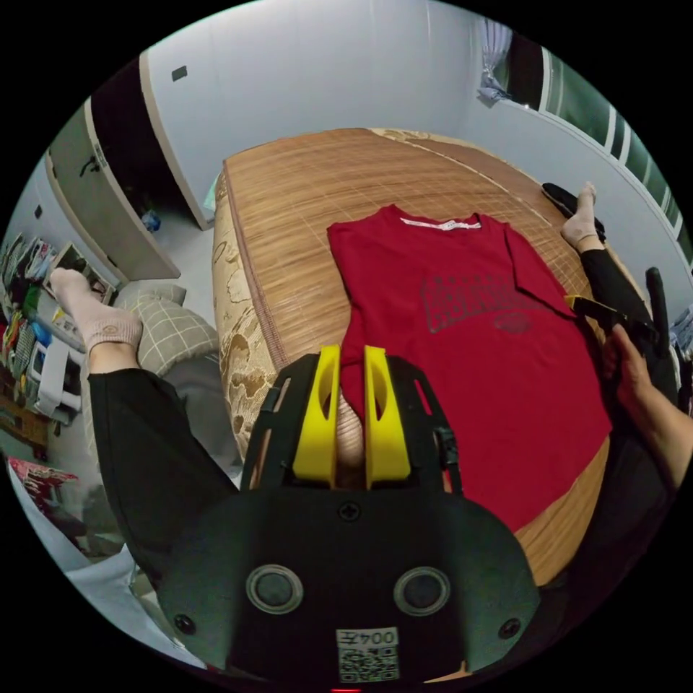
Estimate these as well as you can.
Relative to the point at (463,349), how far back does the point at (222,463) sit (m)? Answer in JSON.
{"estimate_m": 0.370}
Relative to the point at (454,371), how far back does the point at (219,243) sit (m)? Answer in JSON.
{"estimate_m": 0.127}
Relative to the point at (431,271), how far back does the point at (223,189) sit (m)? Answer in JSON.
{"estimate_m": 0.202}
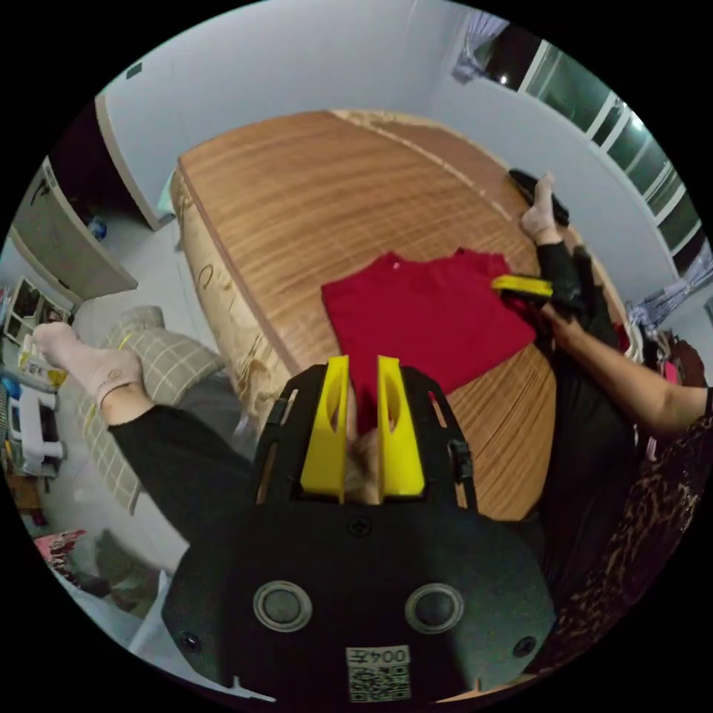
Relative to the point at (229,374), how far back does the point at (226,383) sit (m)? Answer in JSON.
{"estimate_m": 0.120}
